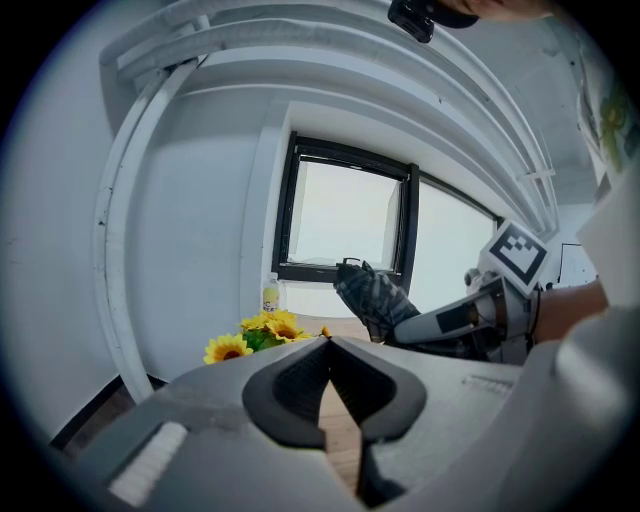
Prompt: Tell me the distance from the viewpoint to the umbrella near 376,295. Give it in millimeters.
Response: Approx. 173 millimeters

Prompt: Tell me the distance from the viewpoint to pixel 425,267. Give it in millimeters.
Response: Approx. 1079 millimeters

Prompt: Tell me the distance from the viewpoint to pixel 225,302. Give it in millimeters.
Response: Approx. 576 millimeters

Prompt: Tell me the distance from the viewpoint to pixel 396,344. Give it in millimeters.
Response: Approx. 144 millimeters

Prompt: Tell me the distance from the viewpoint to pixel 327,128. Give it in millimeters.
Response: Approx. 750 millimeters

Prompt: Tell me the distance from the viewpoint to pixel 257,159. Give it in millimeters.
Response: Approx. 559 millimeters

